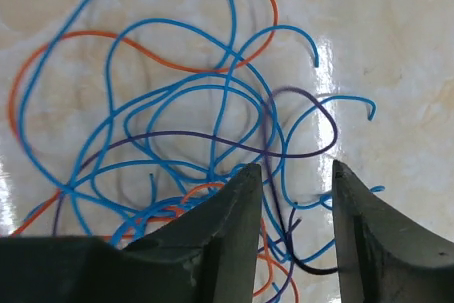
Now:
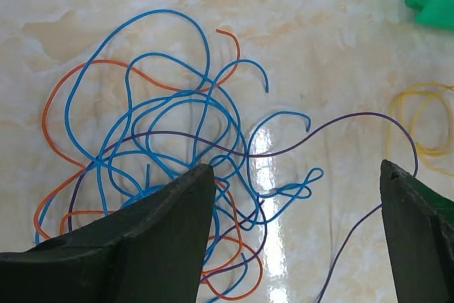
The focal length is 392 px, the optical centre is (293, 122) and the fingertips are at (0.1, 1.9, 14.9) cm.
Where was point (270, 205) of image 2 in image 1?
[311, 218]
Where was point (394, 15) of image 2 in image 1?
out of view
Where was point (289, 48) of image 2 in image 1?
[352, 1]
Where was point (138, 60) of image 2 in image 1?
[133, 28]
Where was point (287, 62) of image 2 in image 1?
[348, 22]
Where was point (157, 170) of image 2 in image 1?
[166, 180]
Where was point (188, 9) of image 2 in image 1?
out of view
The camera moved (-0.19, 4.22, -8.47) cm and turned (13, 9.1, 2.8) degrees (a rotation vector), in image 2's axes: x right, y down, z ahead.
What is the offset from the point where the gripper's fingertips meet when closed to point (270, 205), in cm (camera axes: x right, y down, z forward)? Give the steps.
Same point in image 1: (311, 218)
Lens distortion: small
Corrected for the turn = (311, 218) rotated by (-13, -9.1, -2.8) degrees = (255, 321)
Shift in y = 321 - 205 = 116 px
Pixels from centre = 321 - 122 = 199 px
Depth = (focal length · move down - pixels from centre · move ahead) / shift = (392 · 4.22 - 199 · (-8.47)) / 116 = (1654.24 - (-1685.53)) / 116 = 3339.77 / 116 = 28.8 cm
Right of the camera = (x - centre x) · depth / focal length = (270 - 293) · 28.8 / 392 = -1.7 cm
Down from the camera = (y - centre y) · depth / focal length = (205 - 122) · 28.8 / 392 = 6.1 cm
Offset = (right, down, depth) - fingertips = (-1.7, 6.1, 28.8) - (0.1, 1.9, 14.9) = (-1.8, 4.2, 13.9) cm
Between the fingers? no
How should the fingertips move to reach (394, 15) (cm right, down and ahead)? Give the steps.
Same point in image 1: out of view, so can't triangulate
Estimated depth ≈ 36.4 cm
Right of the camera = (x - centre x) · depth / focal length = (394 - 293) · 36.4 / 392 = 9.4 cm
Down from the camera = (y - centre y) · depth / focal length = (15 - 122) · 36.4 / 392 = -9.9 cm
Offset = (right, down, depth) - fingertips = (9.4, -9.9, 36.4) - (0.1, 1.9, 14.9) = (9.3, -11.8, 21.5) cm
Between the fingers? no
